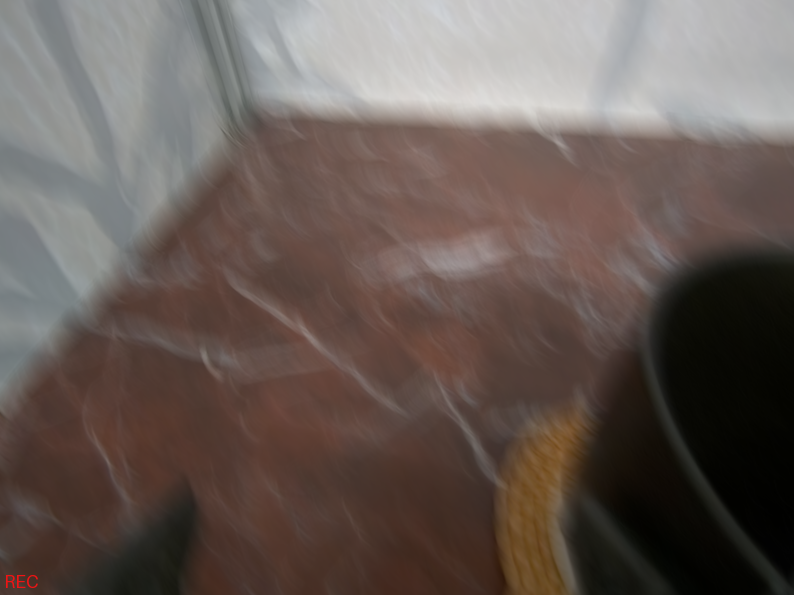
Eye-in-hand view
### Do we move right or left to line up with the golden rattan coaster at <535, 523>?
right

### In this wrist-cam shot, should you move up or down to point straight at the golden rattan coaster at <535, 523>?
down

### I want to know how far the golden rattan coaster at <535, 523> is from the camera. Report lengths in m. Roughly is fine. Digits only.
0.14

